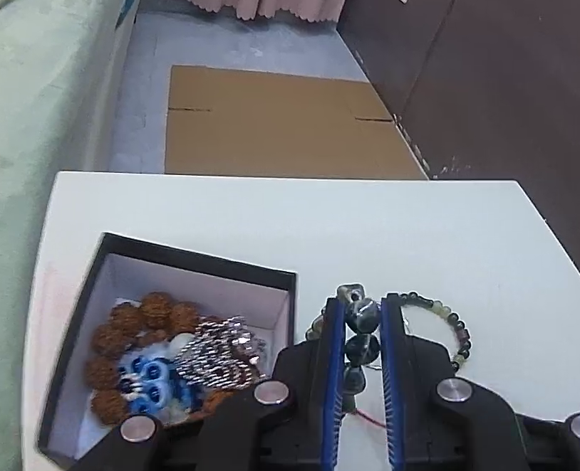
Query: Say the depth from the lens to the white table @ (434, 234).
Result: Around 35.5cm
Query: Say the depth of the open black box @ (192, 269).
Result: Around 22.8cm
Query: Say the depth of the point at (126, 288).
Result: Around 24.0cm
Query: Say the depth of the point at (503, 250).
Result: Around 35.8cm
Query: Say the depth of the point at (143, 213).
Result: Around 30.7cm
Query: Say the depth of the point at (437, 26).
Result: Around 106.7cm
